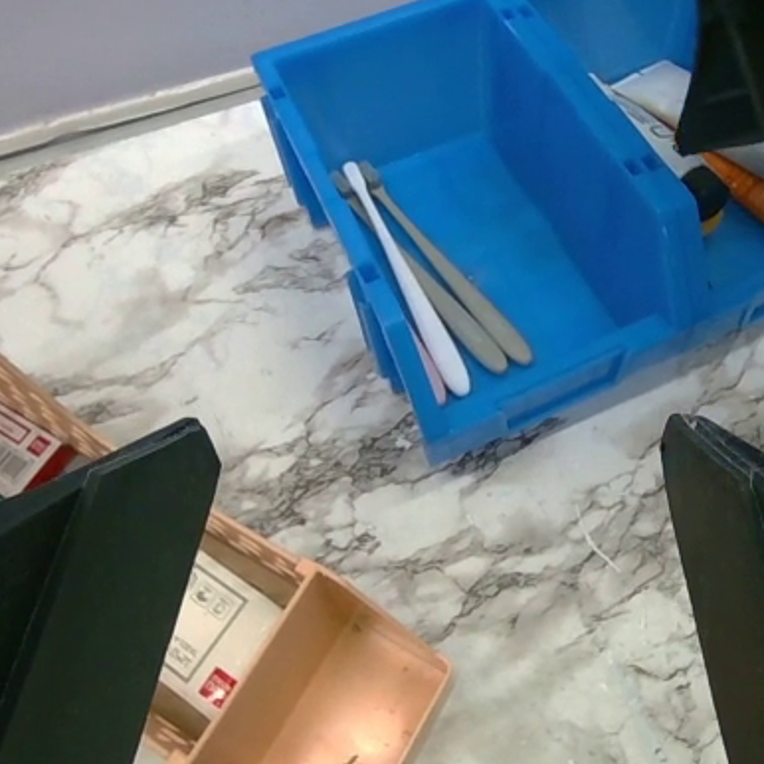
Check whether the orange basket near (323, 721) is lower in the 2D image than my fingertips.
yes
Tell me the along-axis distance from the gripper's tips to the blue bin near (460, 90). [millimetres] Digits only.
370
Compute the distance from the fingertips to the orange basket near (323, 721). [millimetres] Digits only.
270
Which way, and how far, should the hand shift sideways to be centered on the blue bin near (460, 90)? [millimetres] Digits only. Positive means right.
1
